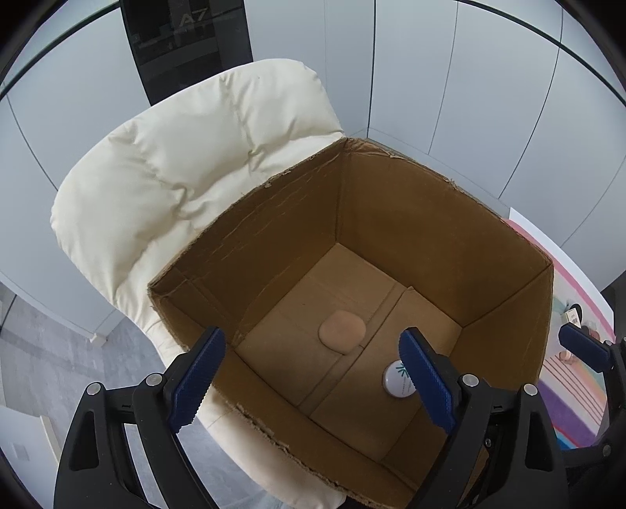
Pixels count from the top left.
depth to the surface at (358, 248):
40.9 cm.
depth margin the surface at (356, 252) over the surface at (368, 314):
5.7 cm.
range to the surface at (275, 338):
35.0 cm.
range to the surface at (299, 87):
33.4 cm.
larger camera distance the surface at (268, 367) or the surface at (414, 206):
The surface at (268, 367).
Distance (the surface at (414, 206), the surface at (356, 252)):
16.7 cm.
